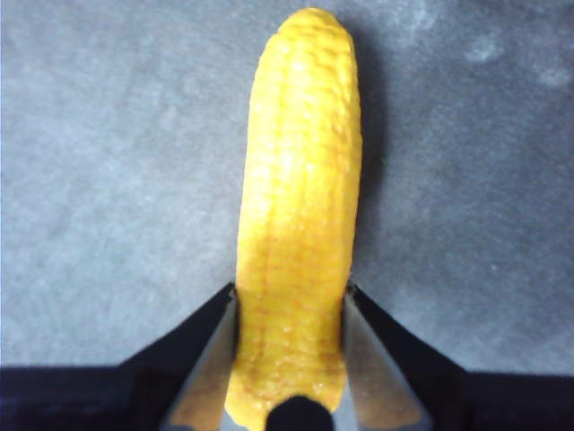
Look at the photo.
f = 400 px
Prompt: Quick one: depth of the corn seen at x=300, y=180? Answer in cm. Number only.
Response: 11.3

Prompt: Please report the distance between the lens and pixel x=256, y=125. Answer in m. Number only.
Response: 0.117

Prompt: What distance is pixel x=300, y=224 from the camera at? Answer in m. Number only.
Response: 0.113

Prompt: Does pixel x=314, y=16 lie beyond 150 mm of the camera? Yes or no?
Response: no

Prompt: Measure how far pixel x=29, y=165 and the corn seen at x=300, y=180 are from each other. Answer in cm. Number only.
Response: 12.2

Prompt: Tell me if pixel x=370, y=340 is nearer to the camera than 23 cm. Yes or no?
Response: yes

